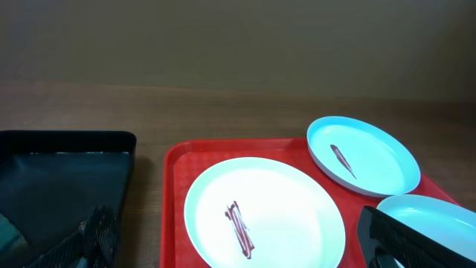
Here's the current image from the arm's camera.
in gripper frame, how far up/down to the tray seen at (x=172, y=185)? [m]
down 0.129 m
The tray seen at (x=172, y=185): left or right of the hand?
left
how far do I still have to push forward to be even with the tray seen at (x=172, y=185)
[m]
0.186 m
